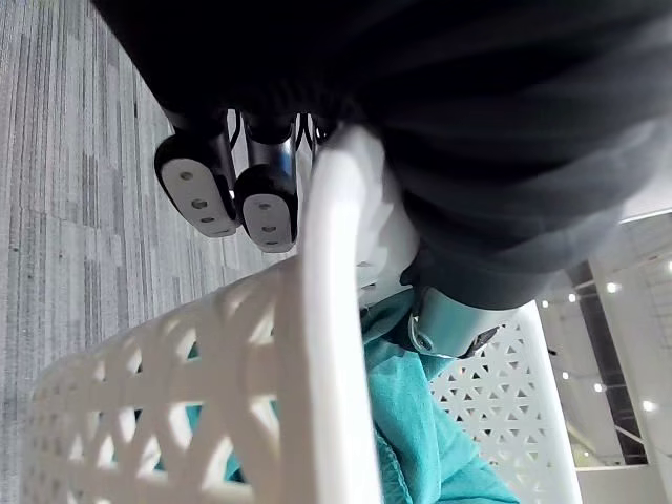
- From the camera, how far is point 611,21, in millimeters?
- Depth: 37 millimeters.
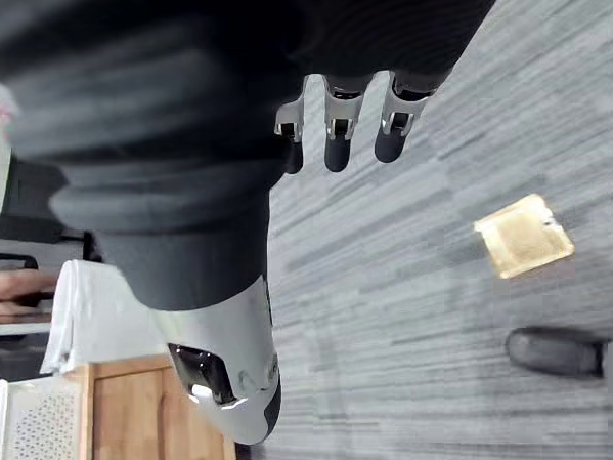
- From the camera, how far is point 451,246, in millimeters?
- Depth: 621 millimeters.
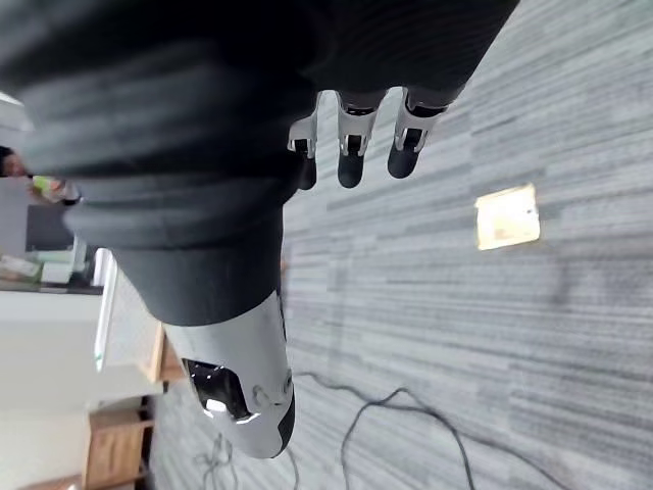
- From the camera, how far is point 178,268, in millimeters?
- Depth: 66 millimeters.
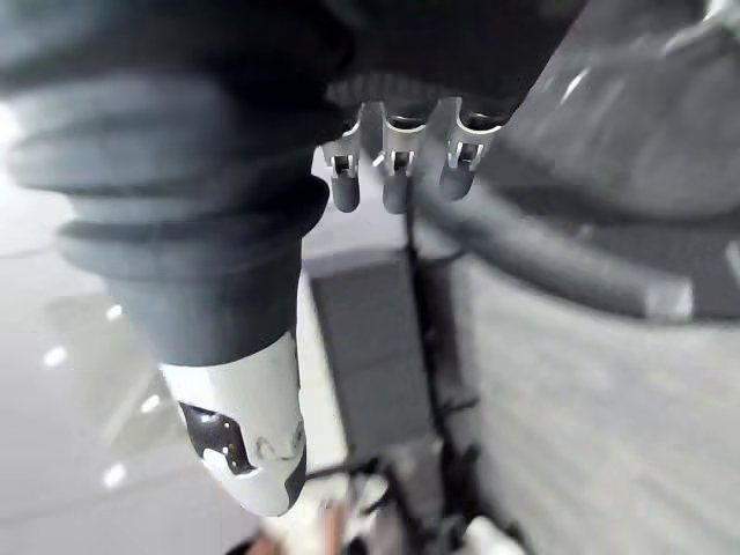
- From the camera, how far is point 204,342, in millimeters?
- Depth: 61 millimeters.
